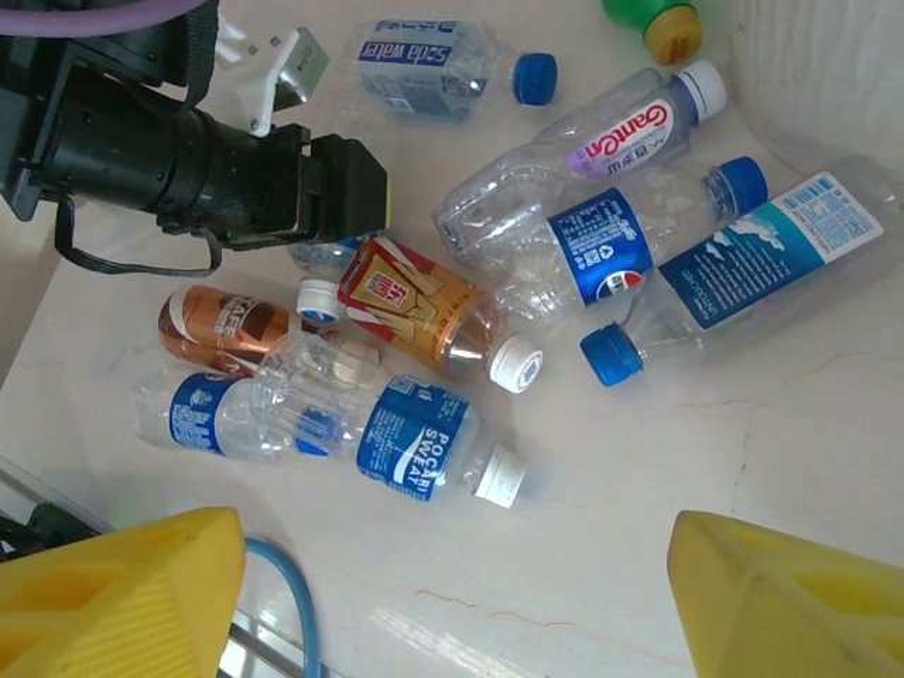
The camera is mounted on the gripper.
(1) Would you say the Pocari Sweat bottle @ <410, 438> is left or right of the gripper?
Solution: left
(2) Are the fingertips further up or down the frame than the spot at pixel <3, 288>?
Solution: down
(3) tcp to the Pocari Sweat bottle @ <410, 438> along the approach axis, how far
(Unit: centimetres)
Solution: 17.0 cm
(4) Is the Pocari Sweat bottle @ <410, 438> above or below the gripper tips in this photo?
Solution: above
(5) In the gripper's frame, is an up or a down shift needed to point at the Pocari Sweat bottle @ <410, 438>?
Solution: down
